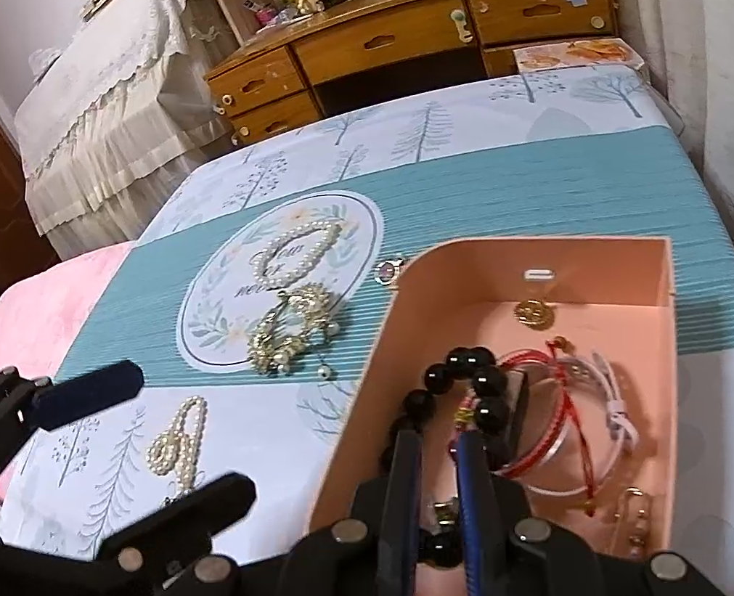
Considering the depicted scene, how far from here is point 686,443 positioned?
148 mm

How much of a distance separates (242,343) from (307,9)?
4.780 ft

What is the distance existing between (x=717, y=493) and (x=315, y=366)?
9.05 inches

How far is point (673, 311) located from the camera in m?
0.143

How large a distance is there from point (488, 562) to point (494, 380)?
107 mm

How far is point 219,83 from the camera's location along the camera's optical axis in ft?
4.088

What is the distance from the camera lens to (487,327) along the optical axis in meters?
0.234

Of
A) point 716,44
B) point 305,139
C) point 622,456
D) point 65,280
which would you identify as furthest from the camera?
point 65,280

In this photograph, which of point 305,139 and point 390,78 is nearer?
point 305,139

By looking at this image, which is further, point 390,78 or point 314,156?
point 390,78

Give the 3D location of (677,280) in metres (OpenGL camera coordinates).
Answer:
(0.171, 0.012, -0.203)

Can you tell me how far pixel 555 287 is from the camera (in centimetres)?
21.7

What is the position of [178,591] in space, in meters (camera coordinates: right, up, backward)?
(-0.035, -0.049, -0.060)

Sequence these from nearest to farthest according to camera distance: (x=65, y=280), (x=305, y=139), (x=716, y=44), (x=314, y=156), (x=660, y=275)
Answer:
(x=660, y=275), (x=716, y=44), (x=314, y=156), (x=305, y=139), (x=65, y=280)

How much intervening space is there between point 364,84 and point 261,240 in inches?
35.83

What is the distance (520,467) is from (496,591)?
0.092 meters

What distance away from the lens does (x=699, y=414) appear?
15.2 cm

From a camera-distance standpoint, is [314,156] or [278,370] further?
[314,156]

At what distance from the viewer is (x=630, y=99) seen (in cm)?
34.5

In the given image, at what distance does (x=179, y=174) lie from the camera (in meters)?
1.441

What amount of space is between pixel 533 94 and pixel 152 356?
458 mm

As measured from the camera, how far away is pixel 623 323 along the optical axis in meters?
0.200

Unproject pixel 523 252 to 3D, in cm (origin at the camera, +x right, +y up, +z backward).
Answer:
(7.7, 2.3, -20.9)
